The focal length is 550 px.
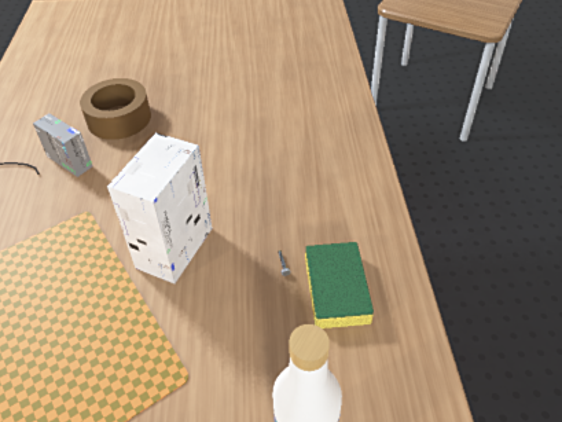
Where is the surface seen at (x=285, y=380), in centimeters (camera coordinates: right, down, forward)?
(0.3, 14.0, 47.3)

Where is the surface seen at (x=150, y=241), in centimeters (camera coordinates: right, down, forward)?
(-16.1, 3.6, 68.4)

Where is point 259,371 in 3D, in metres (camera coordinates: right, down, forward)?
(-0.026, 0.185, 0.658)

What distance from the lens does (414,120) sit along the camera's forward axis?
7.254ft

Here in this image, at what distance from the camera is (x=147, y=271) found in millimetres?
746

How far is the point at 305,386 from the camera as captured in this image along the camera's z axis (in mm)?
449

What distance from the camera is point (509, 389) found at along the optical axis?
4.883ft

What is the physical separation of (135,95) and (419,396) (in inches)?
26.01

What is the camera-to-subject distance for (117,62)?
108.6 centimetres

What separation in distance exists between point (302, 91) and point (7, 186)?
0.526 meters

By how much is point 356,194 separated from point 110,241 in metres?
0.366

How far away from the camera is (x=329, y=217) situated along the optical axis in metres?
0.809

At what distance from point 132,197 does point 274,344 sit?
24.3cm

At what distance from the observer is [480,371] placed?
1.521 meters

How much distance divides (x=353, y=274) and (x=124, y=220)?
29.3 cm

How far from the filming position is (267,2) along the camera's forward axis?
123.9cm

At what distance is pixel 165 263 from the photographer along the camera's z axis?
708mm
